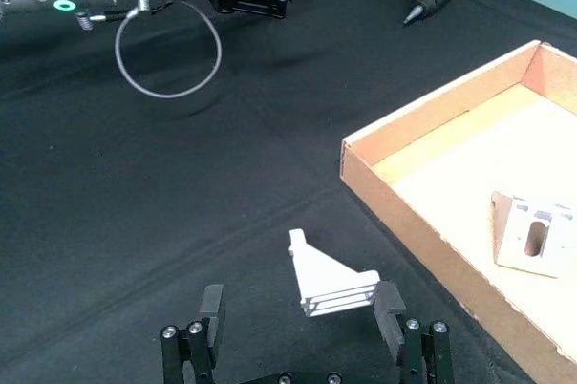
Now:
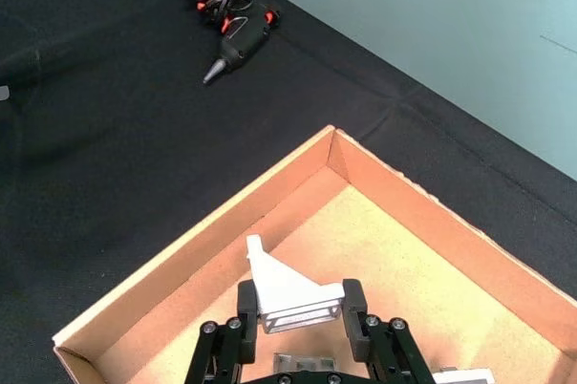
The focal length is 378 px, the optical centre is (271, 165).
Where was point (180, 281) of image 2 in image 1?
[406, 140]
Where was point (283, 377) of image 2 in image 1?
on the gripper
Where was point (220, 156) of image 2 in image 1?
[422, 72]
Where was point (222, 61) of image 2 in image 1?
[420, 7]
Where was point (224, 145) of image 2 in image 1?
[425, 66]
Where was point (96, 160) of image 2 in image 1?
[325, 68]
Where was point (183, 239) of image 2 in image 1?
[424, 98]
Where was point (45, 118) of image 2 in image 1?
[281, 41]
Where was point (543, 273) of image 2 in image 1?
out of view
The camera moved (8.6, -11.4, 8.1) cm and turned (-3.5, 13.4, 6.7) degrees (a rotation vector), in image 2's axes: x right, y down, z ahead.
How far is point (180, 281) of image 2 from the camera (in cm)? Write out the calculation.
Same point in image 1: (406, 140)
Lens distortion: small
Corrected for the turn = (406, 140) rotated by (3.5, -13.4, -6.7) degrees = (308, 109)
Shift in y = 109 − 281 = -172 px
Pixels from centre = 109 − 165 = -56 px
Depth = (focal length × move down − pixels from centre × move ahead) ÷ shift = (378 × (-11.4) − (-56) × 8.1) ÷ (-172) = (-4309.2 − (-453.6)) ÷ (-172) = -3855.6 ÷ (-172) = 22.4 cm
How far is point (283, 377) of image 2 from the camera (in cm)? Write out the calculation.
Same point in image 1: it moves with the camera, so can't triangulate
Estimated depth ≈ 10.9 cm
